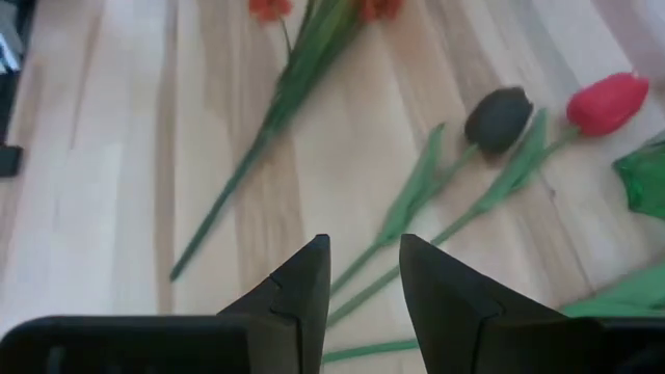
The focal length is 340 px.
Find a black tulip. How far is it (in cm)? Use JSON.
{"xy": [499, 117], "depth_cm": 21.5}
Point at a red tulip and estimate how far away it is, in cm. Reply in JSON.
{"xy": [609, 102], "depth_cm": 21.2}
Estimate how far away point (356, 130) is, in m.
0.25
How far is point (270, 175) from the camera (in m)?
0.24
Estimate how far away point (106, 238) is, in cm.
23.3
